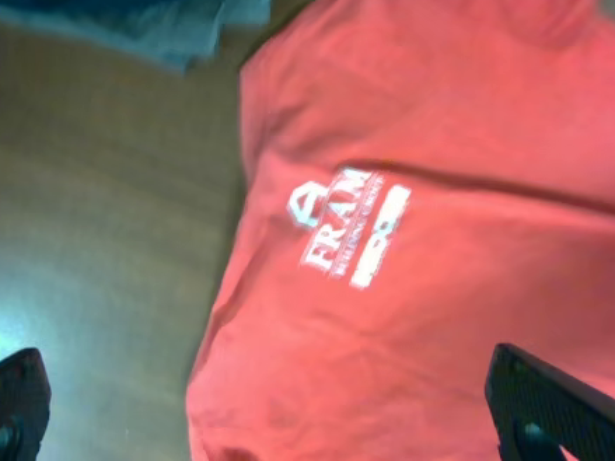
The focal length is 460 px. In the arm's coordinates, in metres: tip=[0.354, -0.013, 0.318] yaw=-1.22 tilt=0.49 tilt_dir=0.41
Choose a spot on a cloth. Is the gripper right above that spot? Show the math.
Cloth: pixel (481, 132)
Where the gripper would land: (279, 258)
Error right in the image ≈ 0.184 m
Error up in the image ≈ 0.116 m
Image right, in the arm's axes = (cos(yaw), sin(yaw)) = (cos(-1.22), sin(-1.22)) = (0.344, -0.939)
Image up, in the arm's axes = (-sin(yaw), cos(yaw)) = (0.939, 0.344)
Move = error right × image right + error up × image up = 0.184 × (0.344, -0.939) + 0.116 × (0.939, 0.344) = (0.172, -0.133) m
Goal = tip + move = (0.354, -0.013) + (0.172, -0.133) = (0.526, -0.146) m
Distance to move = √(0.172² + (-0.133)²) = 0.217 m
Lined up (within 0.02 m)? 0.217 ≥ 0.02, so no
